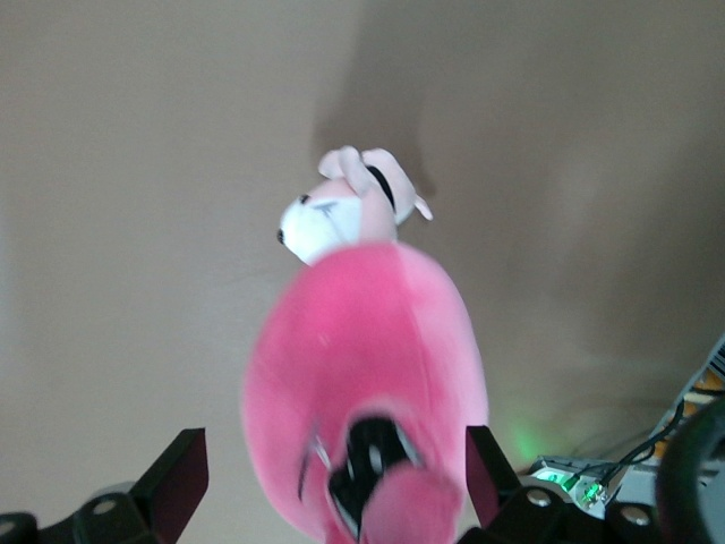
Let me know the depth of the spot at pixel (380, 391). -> 19.8 cm
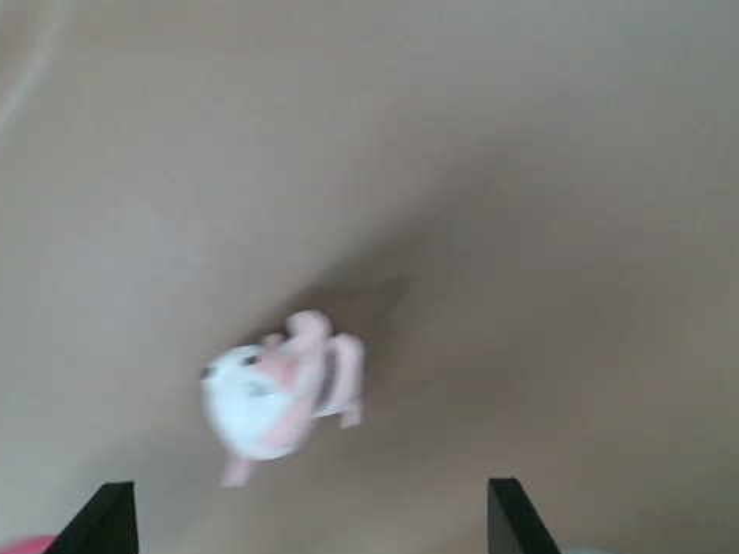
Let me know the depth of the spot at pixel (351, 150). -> 59.2 cm
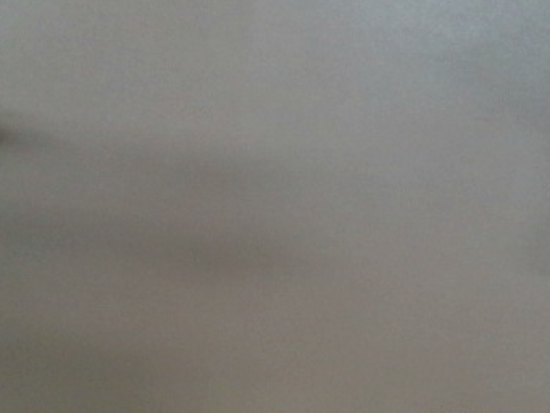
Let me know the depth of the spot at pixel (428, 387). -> 68.7 cm
